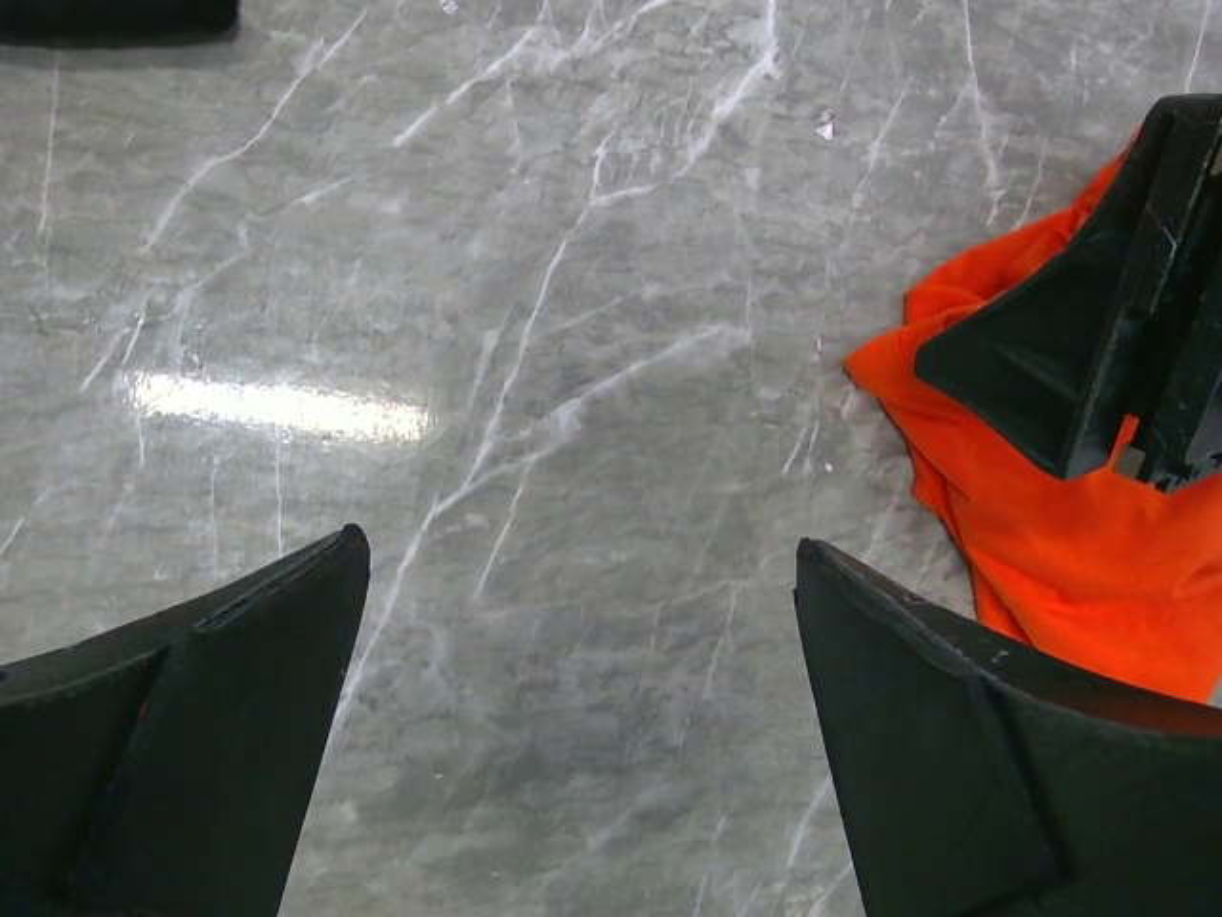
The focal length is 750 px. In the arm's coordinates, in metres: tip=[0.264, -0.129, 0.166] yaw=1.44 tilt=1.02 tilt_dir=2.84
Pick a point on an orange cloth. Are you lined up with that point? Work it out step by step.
Orange cloth: at (1096, 568)
Spot straight below the gripper: (489, 551)
Gap right in the image ≈ 0.243 m
Gap up in the image ≈ -0.004 m
Image right, in the arm's axes = (cos(yaw), sin(yaw)) = (cos(1.44), sin(1.44)) = (0.130, 0.991)
Image up, in the arm's axes = (-sin(yaw), cos(yaw)) = (-0.991, 0.130)
Move = gap right × image right + gap up × image up = 0.243 × (0.130, 0.991) + (-0.004) × (-0.991, 0.130) = (0.036, 0.240) m
New position = tip + move = (0.264, -0.129) + (0.036, 0.240) = (0.300, 0.111) m
Distance to move = √(0.036² + 0.240²) = 0.243 m
Lined up (within 0.02 m)? 0.243 ≥ 0.02, so no
